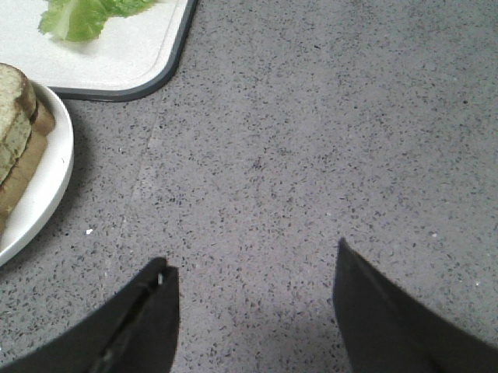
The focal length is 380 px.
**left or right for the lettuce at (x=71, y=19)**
Left!

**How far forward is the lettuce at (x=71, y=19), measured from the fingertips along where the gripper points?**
The lettuce at (x=71, y=19): 25.3 cm.

